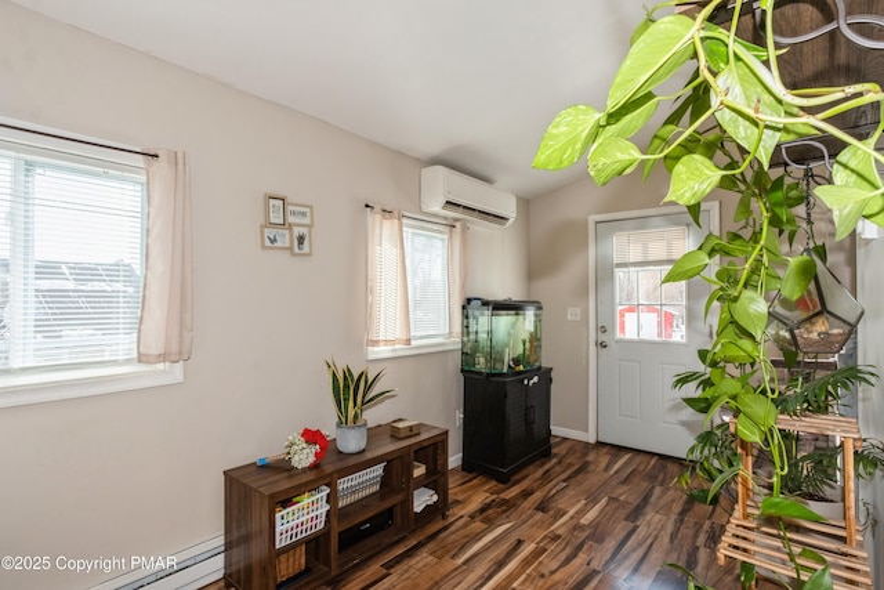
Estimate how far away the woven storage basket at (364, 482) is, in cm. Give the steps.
Edge pixels: (338, 506), (385, 462)
Real span ≈ 34.4 cm
Span in pixels = √((385 − 338)² + (506 − 462)²) = 64 px
Focal length ≈ 440 px
Depth = focal length × real span / span in pixels = 440 × 34.4 / 64 = 236.5 cm
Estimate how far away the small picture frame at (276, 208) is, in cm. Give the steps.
Edge pixels: (276, 195), (277, 226)
Real span ≈ 16.3 cm
Span in pixels = √((277 − 276)² + (226 − 195)²) = 31 px
Depth = focal length × real span / span in pixels = 440 × 16.3 / 31 = 231.4 cm
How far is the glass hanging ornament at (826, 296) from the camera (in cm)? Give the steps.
Edge pixels: (812, 169), (768, 335)
Real span ≈ 35.8 cm
Span in pixels = √((812 − 768)² + (335 − 169)²) = 172 px
Depth = focal length × real span / span in pixels = 440 × 35.8 / 172 = 91.6 cm
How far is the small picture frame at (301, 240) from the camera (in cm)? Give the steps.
Edge pixels: (301, 225), (301, 255)
Real span ≈ 16.4 cm
Span in pixels = 255 − 225 = 30 px
Depth = focal length × real span / span in pixels = 440 × 16.4 / 30 = 240.5 cm
